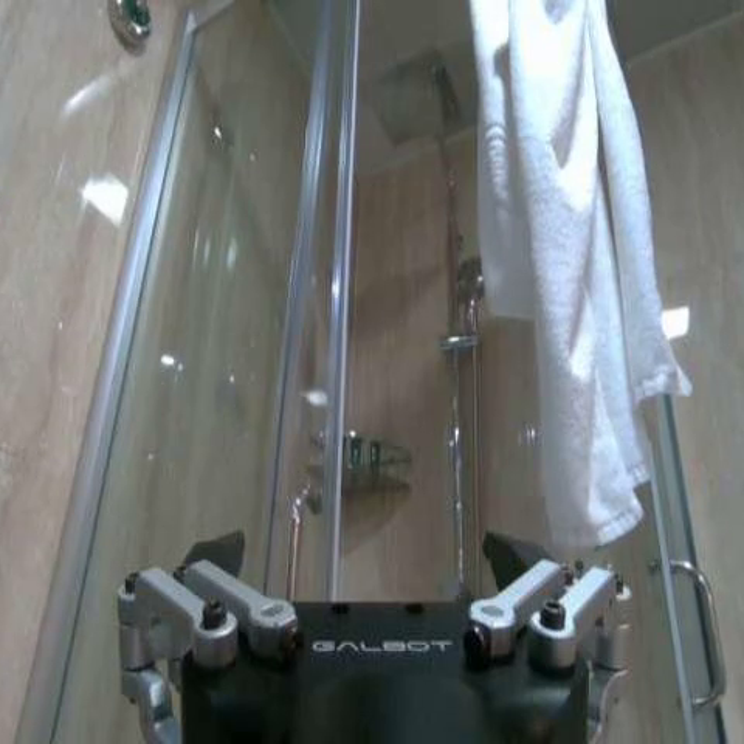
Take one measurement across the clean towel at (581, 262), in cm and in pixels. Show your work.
True size: about 22.8 cm
Edge pixels: (486, 282), (652, 249)
Size in pixels = sqrt((652 - 486)^2 + (282 - 249)^2) = 169 px
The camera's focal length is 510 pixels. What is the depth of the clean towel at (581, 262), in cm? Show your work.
Depth = focal length * true size / size in pixels = 510 * 22.8 / 169 = 68.8 cm
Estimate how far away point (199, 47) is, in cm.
114.4
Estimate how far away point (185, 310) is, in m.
0.877
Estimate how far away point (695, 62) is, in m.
1.443
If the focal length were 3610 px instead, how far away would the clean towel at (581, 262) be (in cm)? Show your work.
Depth = focal length * true size / size in pixels = 3610 * 22.8 / 169 = 487.0 cm
